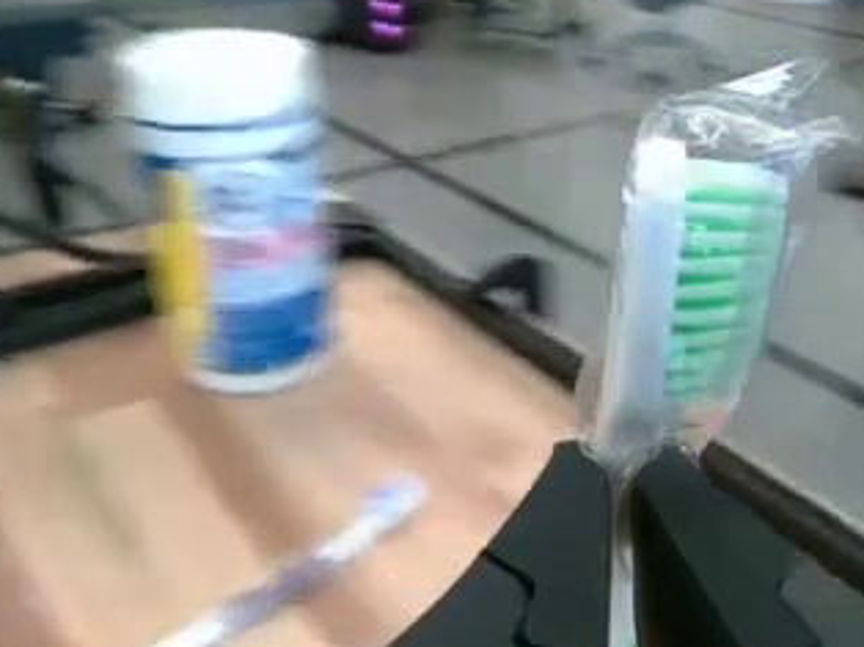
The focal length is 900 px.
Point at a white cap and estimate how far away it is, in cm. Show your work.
Pixel: (196, 75)
Edges: (120, 83), (315, 68)
Apparent size = √((315 − 120)² + (83 − 68)²) = 196 px
True size ≈ 10.8 cm
Depth = focal length × true size / apparent size = 900 × 10.8 / 196 = 49.6 cm
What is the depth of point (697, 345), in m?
0.087
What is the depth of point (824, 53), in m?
5.060
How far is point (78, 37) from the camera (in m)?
1.034
